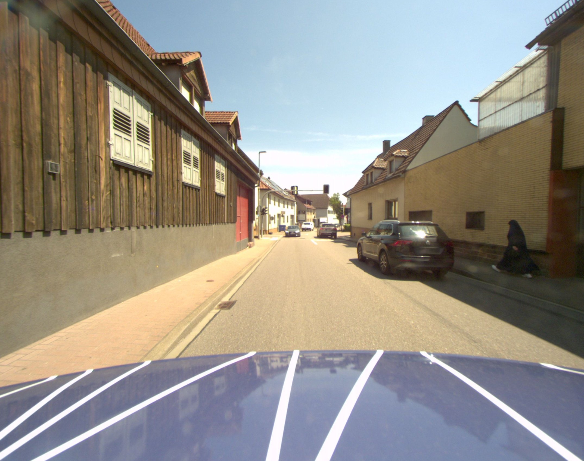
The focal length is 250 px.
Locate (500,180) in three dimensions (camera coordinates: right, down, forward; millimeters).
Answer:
(6680, -1615, 7778)

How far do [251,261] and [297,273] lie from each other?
293 centimetres

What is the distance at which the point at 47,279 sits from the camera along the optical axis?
317 cm

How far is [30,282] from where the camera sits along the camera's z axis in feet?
9.72

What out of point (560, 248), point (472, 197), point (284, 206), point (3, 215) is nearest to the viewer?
point (3, 215)

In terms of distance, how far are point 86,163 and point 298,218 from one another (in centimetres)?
6281

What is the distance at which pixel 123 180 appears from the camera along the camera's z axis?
439 centimetres

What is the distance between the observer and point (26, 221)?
2891mm

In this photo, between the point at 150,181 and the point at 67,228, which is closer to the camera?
the point at 67,228

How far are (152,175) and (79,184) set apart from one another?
5.95 feet

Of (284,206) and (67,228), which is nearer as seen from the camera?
(67,228)

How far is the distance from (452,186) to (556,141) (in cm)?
405

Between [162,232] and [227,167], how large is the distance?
548 centimetres

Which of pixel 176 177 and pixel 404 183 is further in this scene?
pixel 404 183

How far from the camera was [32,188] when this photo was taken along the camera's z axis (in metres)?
2.93

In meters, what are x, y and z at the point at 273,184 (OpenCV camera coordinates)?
(-3.77, -9.46, 50.71)

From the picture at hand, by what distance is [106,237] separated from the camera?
4.04 meters

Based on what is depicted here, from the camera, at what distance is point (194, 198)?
730 centimetres

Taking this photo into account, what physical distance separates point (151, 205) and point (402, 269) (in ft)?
19.1

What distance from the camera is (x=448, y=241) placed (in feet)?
18.7

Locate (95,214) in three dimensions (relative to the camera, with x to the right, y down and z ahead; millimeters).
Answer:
(-2980, -243, 3813)

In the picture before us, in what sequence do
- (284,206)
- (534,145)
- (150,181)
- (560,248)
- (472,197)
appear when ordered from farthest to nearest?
(284,206) > (472,197) > (534,145) > (560,248) > (150,181)

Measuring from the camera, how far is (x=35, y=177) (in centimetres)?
295
